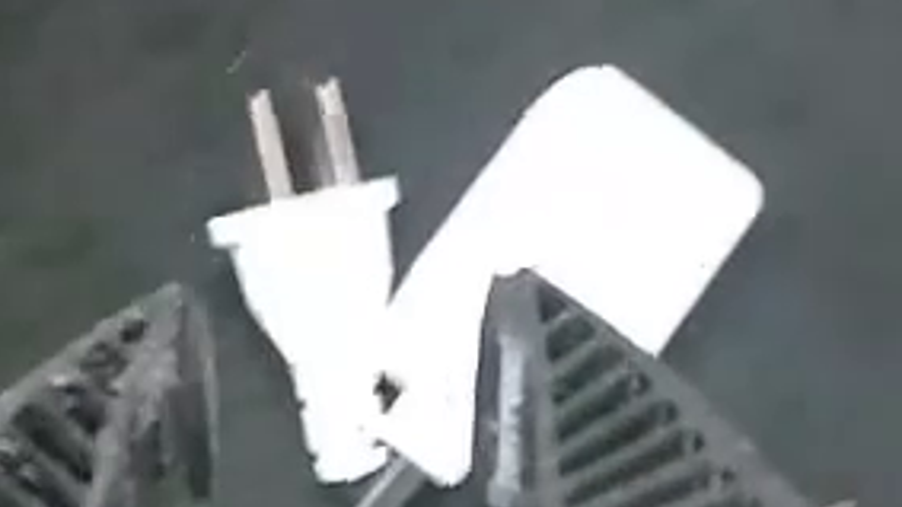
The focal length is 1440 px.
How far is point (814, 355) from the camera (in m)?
0.21
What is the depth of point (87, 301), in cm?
19.8
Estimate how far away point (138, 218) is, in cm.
20.2
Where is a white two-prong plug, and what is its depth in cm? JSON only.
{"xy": [307, 253], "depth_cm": 20.0}
